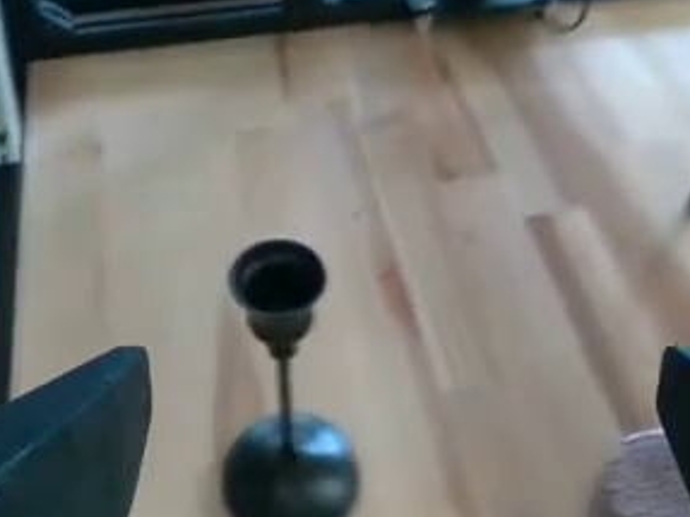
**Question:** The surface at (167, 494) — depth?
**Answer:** 39.0 centimeters.

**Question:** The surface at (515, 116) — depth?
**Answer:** 56.6 centimeters.

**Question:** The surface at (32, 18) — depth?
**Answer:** 56.6 centimeters.

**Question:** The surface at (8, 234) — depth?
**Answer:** 48.7 centimeters.

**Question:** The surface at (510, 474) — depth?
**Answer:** 40.2 centimeters.

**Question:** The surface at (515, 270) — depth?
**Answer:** 48.2 centimeters.

